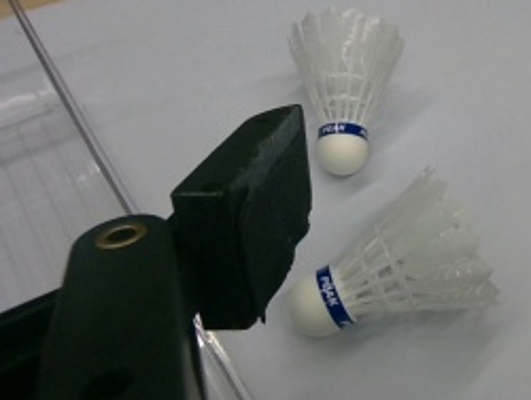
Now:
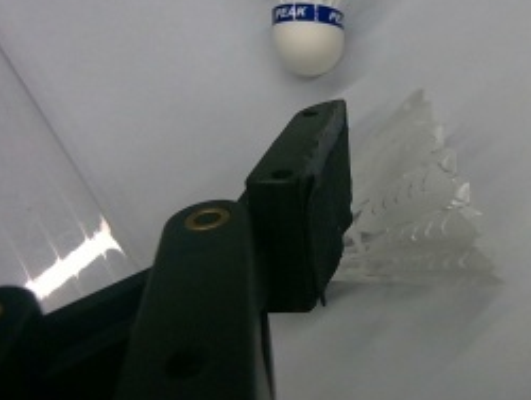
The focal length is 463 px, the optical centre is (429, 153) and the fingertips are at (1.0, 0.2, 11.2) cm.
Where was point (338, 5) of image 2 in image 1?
[366, 125]
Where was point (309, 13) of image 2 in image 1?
[346, 129]
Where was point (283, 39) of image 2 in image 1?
[325, 147]
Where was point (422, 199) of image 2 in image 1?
[434, 244]
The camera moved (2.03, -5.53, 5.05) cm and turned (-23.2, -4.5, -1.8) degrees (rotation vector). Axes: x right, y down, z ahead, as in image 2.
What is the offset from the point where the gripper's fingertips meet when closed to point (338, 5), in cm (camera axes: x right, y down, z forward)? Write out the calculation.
Match in image 1: (366, 125)
Lens distortion: small
Corrected for the turn = (366, 125) rotated by (23.2, 4.5, 1.8) degrees = (402, -80)
Parallax in y = -80 − 5 = -85 px
Pixels from centre = -80 − 153 = -233 px
Depth = (focal length × move down − pixels from centre × move ahead) ÷ parallax = (463 × (-5.53) − (-233) × 5.05) ÷ (-85) = (-2560.39 − (-1176.65)) ÷ (-85) = -1383.74 ÷ (-85) = 16.3 cm
Right of the camera = (x − centre x) × depth ÷ focal length = (338 − 429) × 16.3 ÷ 463 = -3.2 cm
Down from the camera = (y − centre y) × depth ÷ focal length = (5 − 153) × 16.3 ÷ 463 = -5.2 cm
Offset = (right, down, depth) − fingertips = (-3.2, -5.2, 16.3) − (1.0, 0.2, 11.2) = (-4.2, -5.4, 5.1) cm
Would the fingertips close on that exact spot? no
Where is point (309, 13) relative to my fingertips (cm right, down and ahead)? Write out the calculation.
Match in image 1: (346, 129)
Lens distortion: small
Corrected for the turn = (346, 129) rotated by (23.2, 4.5, 1.8) degrees = (380, -75)
Parallax in y = -75 − 13 = -88 px
Pixels from centre = -75 − 153 = -228 px
Depth = (focal length × move down − pixels from centre × move ahead) ÷ parallax = (463 × (-5.53) − (-228) × 5.05) ÷ (-88) = (-2560.39 − (-1151.4)) ÷ (-88) = -1408.99 ÷ (-88) = 16.0 cm
Right of the camera = (x − centre x) × depth ÷ focal length = (309 − 429) × 16.0 ÷ 463 = -4.1 cm
Down from the camera = (y − centre y) × depth ÷ focal length = (13 − 153) × 16.0 ÷ 463 = -4.8 cm
Offset = (right, down, depth) − fingertips = (-4.1, -4.8, 16.0) − (1.0, 0.2, 11.2) = (-5.1, -5.0, 4.8) cm
Would the fingertips close on that exact spot? no
